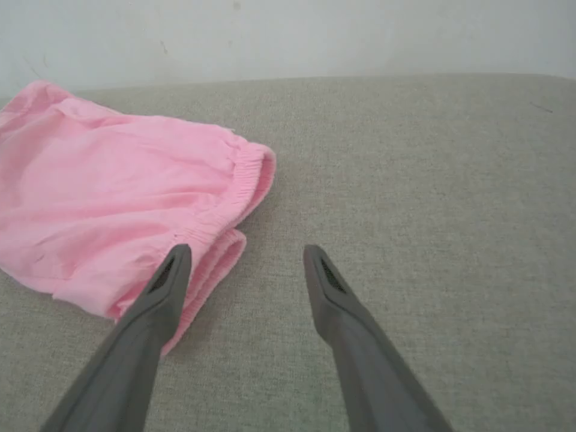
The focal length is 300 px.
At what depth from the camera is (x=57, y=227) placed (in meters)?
0.165

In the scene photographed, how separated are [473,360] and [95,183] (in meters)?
0.265

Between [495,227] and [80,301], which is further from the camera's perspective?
[495,227]

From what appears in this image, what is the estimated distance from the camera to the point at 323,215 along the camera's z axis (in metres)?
0.214

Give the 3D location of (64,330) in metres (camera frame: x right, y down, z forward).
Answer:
(-0.137, 0.071, 0.163)

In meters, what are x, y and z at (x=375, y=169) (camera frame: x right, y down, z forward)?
(0.068, -0.037, 0.244)

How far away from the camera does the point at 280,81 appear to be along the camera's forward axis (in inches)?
14.08

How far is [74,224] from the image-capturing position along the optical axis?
166 mm

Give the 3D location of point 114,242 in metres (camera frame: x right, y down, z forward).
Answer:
(-0.102, 0.016, 0.163)

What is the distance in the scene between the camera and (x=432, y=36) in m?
0.431

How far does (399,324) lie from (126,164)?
0.712 ft

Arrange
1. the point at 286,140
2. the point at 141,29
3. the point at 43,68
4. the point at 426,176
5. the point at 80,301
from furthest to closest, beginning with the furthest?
the point at 43,68
the point at 141,29
the point at 286,140
the point at 426,176
the point at 80,301

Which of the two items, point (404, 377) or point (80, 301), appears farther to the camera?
point (80, 301)

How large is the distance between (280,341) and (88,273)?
11.3 centimetres

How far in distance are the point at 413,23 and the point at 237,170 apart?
1.235 feet

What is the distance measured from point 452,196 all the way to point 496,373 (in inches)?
4.57

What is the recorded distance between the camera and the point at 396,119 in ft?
0.951

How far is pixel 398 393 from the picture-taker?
6.3 cm

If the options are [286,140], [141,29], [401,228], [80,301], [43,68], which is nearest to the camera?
[80,301]

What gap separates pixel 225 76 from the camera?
48.0 centimetres

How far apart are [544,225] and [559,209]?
23mm

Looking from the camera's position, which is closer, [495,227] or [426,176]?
[495,227]

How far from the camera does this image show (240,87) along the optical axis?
1.139ft
